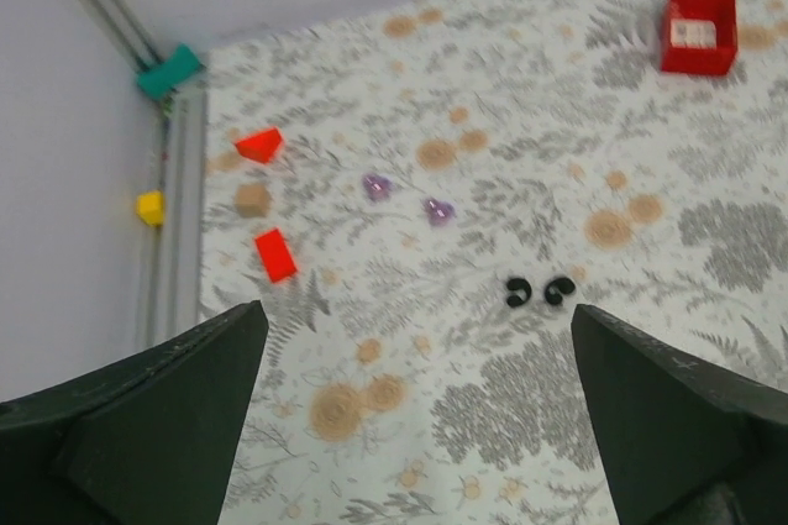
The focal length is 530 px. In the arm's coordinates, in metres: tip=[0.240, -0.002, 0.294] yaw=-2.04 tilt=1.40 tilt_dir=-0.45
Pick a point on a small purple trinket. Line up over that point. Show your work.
Small purple trinket: at (440, 208)
Spot straight below the gripper: (472, 465)
Error right in the image ≈ -0.020 m
Error up in the image ≈ 0.227 m
Image right, in the arm's axes = (cos(yaw), sin(yaw)) = (cos(-2.04), sin(-2.04)) = (-0.452, -0.892)
Image up, in the arm's axes = (-sin(yaw), cos(yaw)) = (0.892, -0.452)
Move = error right * image right + error up * image up = -0.020 * (-0.452, -0.892) + 0.227 * (0.892, -0.452) = (0.212, -0.085) m
New position = tip + move = (0.240, -0.002) + (0.212, -0.085) = (0.452, -0.087) m
Distance to move = sqrt(0.212^2 + (-0.085)^2) = 0.228 m
Lined up to begin with (within 0.02 m)? 0.228 >= 0.02, so no
